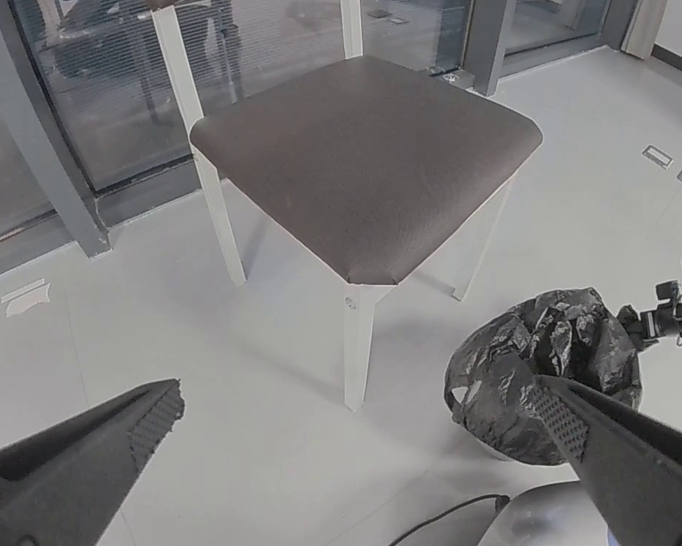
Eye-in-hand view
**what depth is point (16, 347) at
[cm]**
It's roughly 71.1 cm from the lens.

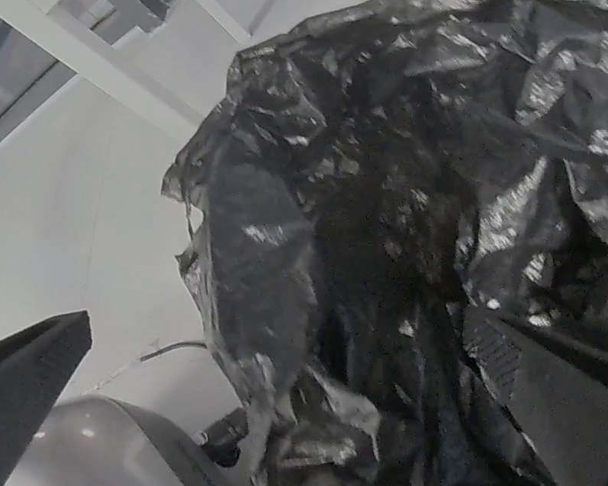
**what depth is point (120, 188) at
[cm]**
It's roughly 72.3 cm from the lens.

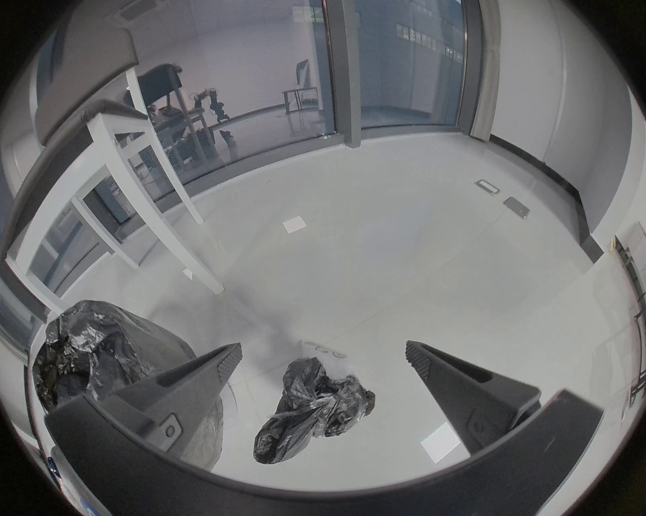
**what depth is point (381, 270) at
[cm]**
It's roughly 38.3 cm from the lens.

